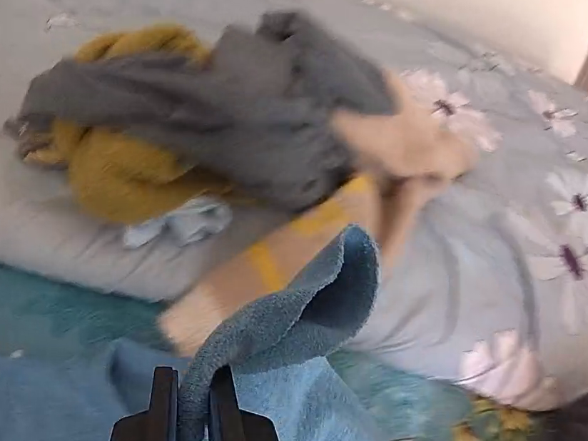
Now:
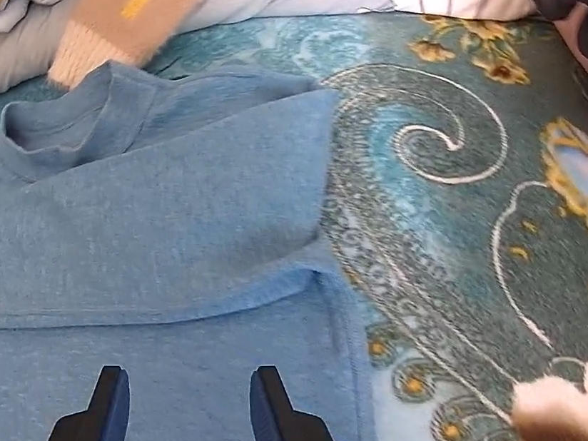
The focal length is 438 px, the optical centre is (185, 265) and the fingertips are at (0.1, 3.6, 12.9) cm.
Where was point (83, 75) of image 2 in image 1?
[195, 348]
